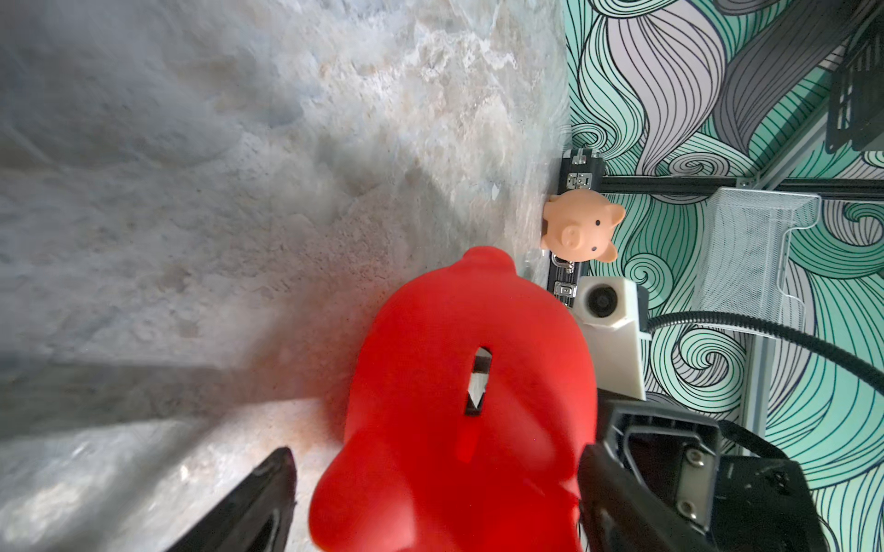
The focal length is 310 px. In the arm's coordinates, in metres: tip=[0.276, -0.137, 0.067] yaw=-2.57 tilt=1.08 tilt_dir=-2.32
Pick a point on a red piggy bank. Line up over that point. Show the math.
Red piggy bank: pixel (449, 474)
Spot straight below the gripper: (434, 456)
Error right in the picture ≈ -0.001 m
Error up in the picture ≈ -0.003 m
Picture right, in the arm's axes = (cos(yaw), sin(yaw)) = (cos(-2.57), sin(-2.57)) = (-0.841, -0.541)
Picture up, in the arm's axes = (-sin(yaw), cos(yaw)) = (0.541, -0.841)
Move = error right × picture right + error up × picture up = -0.001 × (-0.841, -0.541) + (-0.003) × (0.541, -0.841) = (-0.001, 0.003) m
Goal = tip + move = (0.276, -0.137) + (-0.001, 0.003) = (0.275, -0.134) m
Distance to move = √((-0.001)² + 0.003²) = 0.003 m
Lined up before the move (within 0.02 m)? 0.003 < 0.02, so yes
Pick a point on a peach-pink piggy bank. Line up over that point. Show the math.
Peach-pink piggy bank: pixel (581, 217)
Spot straight below the gripper: (434, 456)
Error right in the picture ≈ 0.439 m
Error up in the picture ≈ 0.046 m
Picture right, in the arm's axes = (cos(yaw), sin(yaw)) = (cos(-2.57), sin(-2.57)) = (-0.841, -0.541)
Picture up, in the arm's axes = (-sin(yaw), cos(yaw)) = (0.541, -0.841)
Move = error right × picture right + error up × picture up = 0.439 × (-0.841, -0.541) + 0.046 × (0.541, -0.841) = (-0.344, -0.276) m
Goal = tip + move = (0.276, -0.137) + (-0.344, -0.276) = (-0.068, -0.413) m
Distance to move = √((-0.344)² + (-0.276)²) = 0.441 m
Lined up before the move (within 0.02 m)? 0.441 ≥ 0.02, so no
